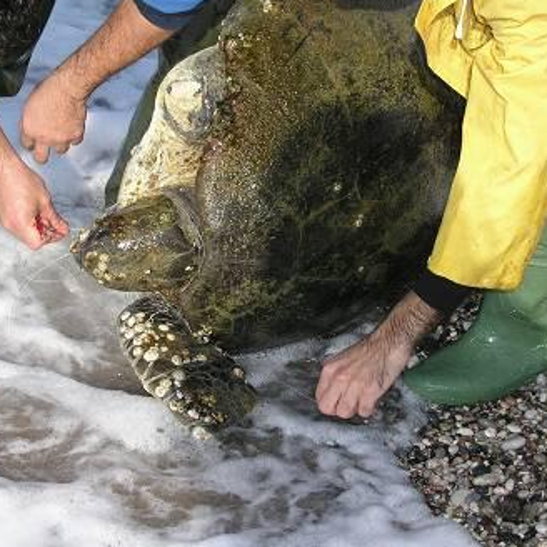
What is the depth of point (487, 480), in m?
2.393
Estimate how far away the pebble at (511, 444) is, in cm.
247.5
